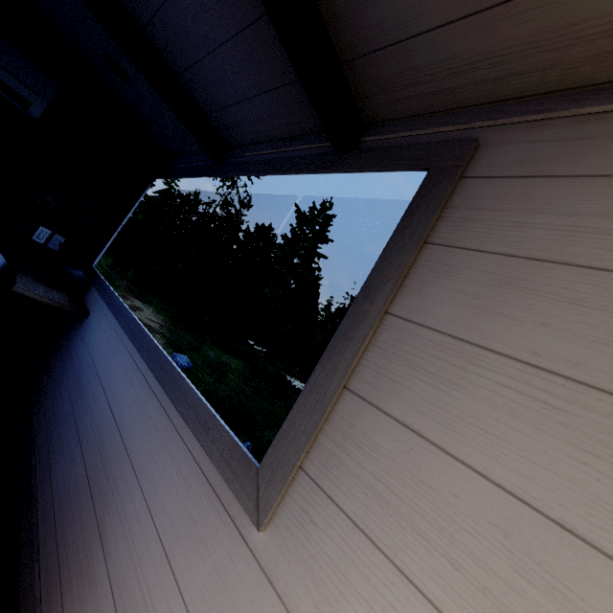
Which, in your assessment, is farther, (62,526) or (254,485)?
(62,526)

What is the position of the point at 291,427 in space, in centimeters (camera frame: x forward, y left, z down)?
(79, 4, 31)

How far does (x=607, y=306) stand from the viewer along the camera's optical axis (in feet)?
1.78

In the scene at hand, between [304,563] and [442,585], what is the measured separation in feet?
0.91

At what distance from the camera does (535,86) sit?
79 centimetres

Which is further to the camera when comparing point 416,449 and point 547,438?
point 416,449

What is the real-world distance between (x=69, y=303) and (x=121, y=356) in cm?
102

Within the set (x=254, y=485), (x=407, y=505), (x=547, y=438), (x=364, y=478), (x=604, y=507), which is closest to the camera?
(x=604, y=507)

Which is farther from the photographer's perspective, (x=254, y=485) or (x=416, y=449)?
(x=254, y=485)

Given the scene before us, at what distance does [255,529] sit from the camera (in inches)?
29.2

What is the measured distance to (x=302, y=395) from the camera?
2.66 ft

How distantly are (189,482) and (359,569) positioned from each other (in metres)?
0.58

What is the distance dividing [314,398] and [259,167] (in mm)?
1303

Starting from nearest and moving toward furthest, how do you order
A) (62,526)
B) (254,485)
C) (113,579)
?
1. (254,485)
2. (113,579)
3. (62,526)

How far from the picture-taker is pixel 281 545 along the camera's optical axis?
0.69 meters

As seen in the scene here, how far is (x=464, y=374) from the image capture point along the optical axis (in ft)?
2.06

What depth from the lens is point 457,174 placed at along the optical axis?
84cm

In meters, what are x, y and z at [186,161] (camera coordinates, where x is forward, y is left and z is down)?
(2.48, 0.97, -1.17)

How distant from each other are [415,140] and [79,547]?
1.85m

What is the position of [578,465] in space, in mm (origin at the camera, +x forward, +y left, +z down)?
(478, -425, 247)

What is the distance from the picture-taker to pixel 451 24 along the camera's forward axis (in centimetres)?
79

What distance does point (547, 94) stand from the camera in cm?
79

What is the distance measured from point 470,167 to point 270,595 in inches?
45.4
